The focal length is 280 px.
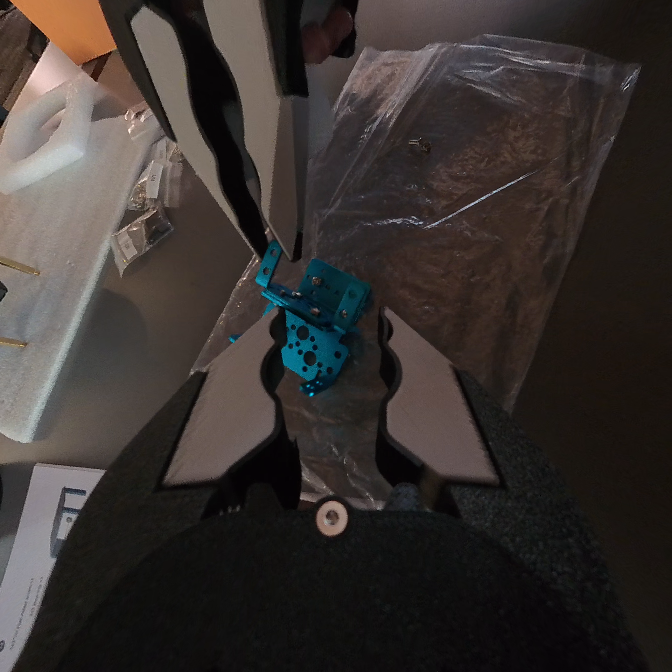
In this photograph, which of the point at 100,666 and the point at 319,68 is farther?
the point at 319,68

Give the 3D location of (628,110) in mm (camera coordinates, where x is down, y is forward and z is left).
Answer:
(-118, 147, -153)

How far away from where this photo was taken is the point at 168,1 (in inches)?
4.25

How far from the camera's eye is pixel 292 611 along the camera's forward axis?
4.1 cm

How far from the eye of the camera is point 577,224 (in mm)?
140

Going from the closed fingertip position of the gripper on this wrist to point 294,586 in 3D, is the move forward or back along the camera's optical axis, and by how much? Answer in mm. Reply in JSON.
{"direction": "back", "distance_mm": 109}

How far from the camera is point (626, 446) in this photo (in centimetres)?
11.4

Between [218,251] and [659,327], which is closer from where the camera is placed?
[659,327]

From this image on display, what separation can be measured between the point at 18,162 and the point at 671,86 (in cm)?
52.3

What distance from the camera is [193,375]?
0.090 meters

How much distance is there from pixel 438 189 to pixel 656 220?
0.101 m

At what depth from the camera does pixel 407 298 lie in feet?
0.514

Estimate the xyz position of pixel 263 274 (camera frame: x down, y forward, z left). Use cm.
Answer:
(-3.1, 14.4, 3.7)

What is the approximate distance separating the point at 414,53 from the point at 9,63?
4423mm

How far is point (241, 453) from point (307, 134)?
0.118 metres

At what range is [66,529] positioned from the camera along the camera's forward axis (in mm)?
183

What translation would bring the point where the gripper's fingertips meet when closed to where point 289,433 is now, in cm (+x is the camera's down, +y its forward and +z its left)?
(6.9, 0.4, 2.6)

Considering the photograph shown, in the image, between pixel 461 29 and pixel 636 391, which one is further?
pixel 461 29

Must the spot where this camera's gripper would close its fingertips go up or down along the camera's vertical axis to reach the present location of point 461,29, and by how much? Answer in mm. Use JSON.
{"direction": "up", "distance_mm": 196}

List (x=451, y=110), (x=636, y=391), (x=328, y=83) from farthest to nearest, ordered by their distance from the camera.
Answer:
(x=328, y=83) → (x=451, y=110) → (x=636, y=391)

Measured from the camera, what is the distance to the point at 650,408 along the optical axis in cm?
11.5

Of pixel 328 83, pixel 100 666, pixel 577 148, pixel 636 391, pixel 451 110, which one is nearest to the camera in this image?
pixel 100 666

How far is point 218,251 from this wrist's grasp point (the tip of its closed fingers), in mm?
113

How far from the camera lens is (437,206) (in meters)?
0.166

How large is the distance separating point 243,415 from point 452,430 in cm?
5.5

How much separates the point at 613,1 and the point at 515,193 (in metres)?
0.135

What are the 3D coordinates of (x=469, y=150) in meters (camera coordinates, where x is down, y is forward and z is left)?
(-0.111, 0.168, -0.080)
